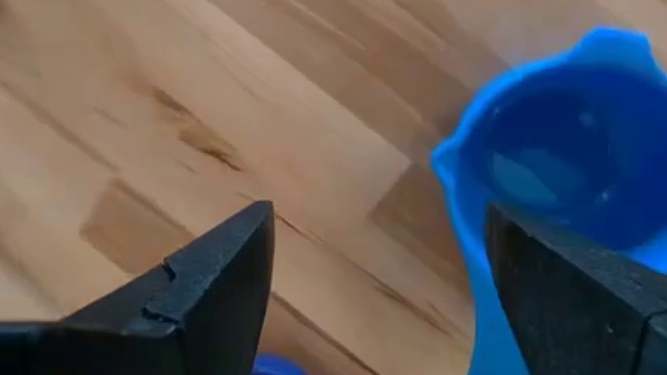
Prompt: can u tell if the blue cup at (585, 143) is left or right of gripper
A: left B: right
Response: B: right

Prompt: Along the gripper's pointing direction, would the blue cup at (585, 143) lie beyond a 1.7 inches advance?
A: Yes B: No
Response: A: Yes

